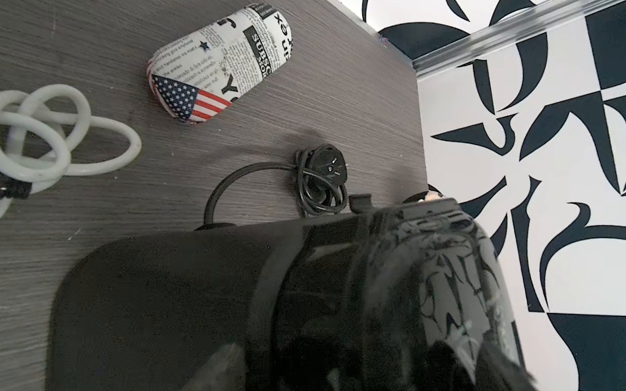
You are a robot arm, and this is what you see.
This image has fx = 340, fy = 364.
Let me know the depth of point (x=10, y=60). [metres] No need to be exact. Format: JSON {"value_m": 0.23}
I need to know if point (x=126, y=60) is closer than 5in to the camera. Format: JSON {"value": false}
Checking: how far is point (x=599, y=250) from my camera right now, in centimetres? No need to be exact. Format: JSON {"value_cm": 50}
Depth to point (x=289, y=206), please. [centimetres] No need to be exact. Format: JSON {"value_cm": 38}
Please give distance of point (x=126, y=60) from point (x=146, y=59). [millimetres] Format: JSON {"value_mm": 16}
